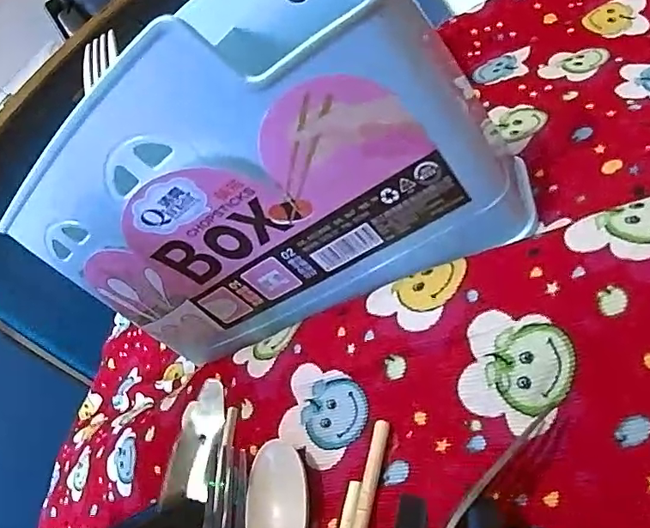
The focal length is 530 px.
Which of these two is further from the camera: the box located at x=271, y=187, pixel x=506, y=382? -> The box located at x=271, y=187.
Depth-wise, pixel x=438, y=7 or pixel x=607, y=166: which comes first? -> Pixel x=607, y=166.
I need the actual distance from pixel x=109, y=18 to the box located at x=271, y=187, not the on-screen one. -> 69.7 cm.
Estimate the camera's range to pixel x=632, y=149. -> 17.6 cm.
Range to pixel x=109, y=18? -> 68.8 cm.
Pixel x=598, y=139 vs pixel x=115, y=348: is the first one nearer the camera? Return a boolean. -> True
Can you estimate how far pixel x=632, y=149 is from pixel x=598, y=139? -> 2.0 cm.
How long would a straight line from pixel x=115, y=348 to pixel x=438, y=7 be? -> 123.6 cm.
